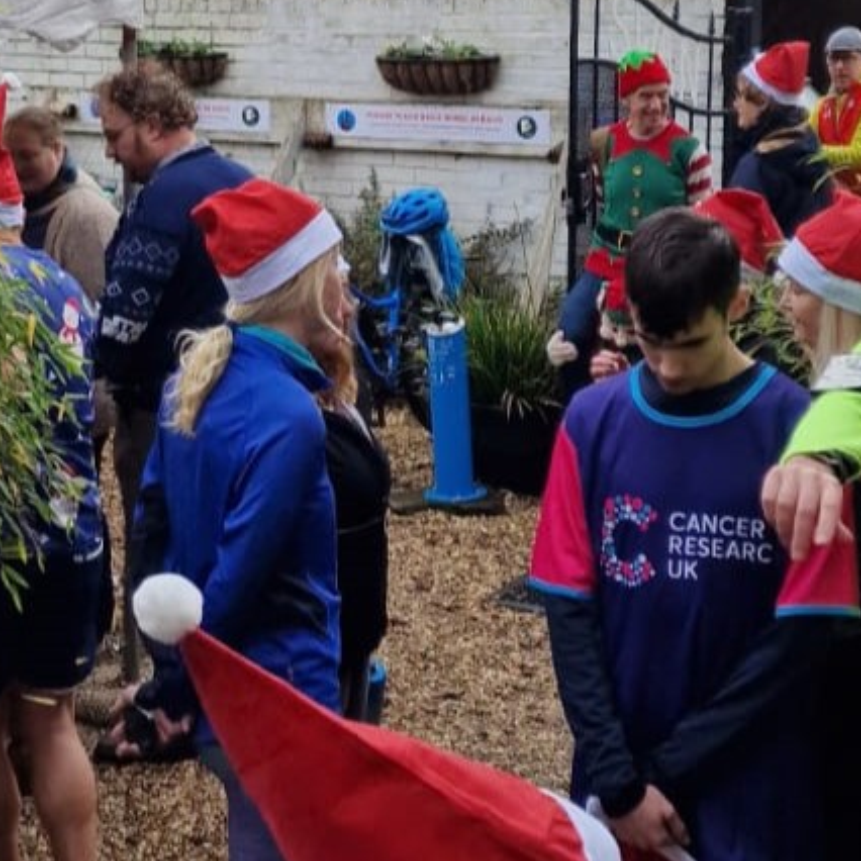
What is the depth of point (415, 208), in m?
9.01
